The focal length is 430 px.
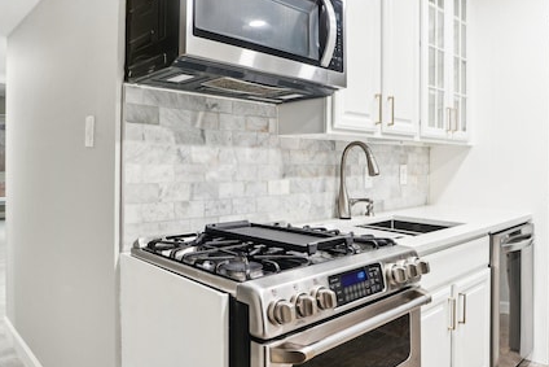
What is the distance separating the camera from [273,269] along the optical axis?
4.03 feet

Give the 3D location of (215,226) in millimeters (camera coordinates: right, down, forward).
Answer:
(-231, 165, 1658)

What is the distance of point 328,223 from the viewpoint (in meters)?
2.23

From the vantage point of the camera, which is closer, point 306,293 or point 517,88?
point 306,293

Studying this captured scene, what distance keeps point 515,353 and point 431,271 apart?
1.12 m

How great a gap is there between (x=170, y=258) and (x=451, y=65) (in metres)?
2.23

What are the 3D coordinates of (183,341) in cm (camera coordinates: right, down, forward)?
(-27, 46, 124)

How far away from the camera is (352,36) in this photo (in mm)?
1979

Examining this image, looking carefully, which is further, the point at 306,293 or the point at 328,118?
the point at 328,118

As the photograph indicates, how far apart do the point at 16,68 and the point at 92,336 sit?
6.56 feet

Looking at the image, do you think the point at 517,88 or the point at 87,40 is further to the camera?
the point at 517,88

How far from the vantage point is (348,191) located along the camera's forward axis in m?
2.55

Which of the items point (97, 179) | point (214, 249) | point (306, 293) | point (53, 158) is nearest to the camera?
point (306, 293)

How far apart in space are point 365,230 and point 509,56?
62.8 inches

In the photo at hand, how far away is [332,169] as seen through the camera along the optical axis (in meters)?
2.43

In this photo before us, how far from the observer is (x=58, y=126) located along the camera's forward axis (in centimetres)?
210

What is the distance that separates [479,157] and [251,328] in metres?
2.52

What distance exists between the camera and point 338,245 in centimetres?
151

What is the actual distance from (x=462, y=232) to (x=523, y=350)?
43.1 inches

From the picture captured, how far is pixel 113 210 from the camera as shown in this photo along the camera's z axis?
5.17 feet

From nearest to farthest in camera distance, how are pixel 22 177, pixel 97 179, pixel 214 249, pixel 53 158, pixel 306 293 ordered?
pixel 306 293 → pixel 214 249 → pixel 97 179 → pixel 53 158 → pixel 22 177

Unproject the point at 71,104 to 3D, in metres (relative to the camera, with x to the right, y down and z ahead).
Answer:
(-0.95, -0.37, 1.95)

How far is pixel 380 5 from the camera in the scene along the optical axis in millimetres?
2147
